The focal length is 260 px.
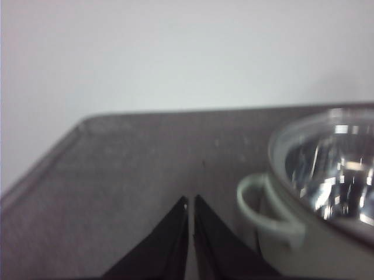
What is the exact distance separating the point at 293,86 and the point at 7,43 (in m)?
0.779

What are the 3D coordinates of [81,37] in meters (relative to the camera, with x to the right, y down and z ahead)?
(-0.294, -0.266, 0.695)

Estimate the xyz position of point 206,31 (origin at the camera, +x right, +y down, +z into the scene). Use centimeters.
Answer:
(3.1, -27.7, 67.9)

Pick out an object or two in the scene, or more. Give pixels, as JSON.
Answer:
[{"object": "steamer handle", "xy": [264, 210]}]

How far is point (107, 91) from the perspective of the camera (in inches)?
29.95

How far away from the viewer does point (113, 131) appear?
26.74 inches

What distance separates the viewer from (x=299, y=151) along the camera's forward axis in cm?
31.8

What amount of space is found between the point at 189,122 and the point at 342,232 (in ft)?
1.804

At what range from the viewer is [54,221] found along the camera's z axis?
0.406 m

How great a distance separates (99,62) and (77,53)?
5.7 cm

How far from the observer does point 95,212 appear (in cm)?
41.8

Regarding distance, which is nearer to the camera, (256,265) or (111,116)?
(256,265)

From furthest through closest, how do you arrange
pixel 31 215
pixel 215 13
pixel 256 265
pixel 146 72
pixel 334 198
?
pixel 146 72 > pixel 215 13 > pixel 31 215 > pixel 334 198 > pixel 256 265

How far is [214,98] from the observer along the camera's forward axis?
76.3cm

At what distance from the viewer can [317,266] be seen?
205 millimetres

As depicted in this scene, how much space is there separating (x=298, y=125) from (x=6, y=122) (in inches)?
33.01

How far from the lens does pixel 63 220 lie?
407 millimetres

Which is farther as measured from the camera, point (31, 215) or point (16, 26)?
point (16, 26)
